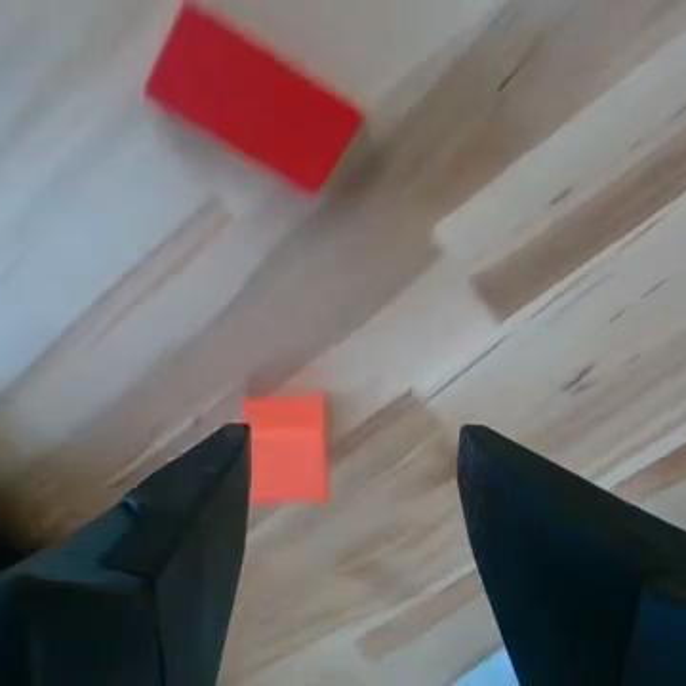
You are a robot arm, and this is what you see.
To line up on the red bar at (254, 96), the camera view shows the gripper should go up.
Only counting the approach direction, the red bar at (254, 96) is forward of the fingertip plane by ten centimetres.
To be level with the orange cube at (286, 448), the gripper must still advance nine centimetres.
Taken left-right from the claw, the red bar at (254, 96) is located three centimetres to the left.
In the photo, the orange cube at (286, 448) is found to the left of the gripper.
